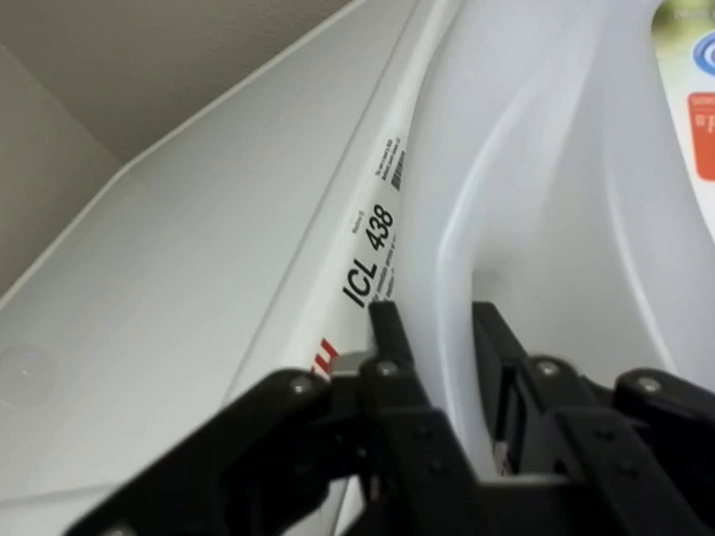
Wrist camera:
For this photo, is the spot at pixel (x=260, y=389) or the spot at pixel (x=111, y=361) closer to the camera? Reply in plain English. It looks like the spot at pixel (x=260, y=389) is nearer.
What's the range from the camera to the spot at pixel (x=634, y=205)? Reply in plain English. Estimated at 7.5 inches.
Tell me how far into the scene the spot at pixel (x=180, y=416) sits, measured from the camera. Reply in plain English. Looks like 9.2 inches.
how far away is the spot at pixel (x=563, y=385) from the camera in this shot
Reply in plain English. Maybe 4.8 inches.
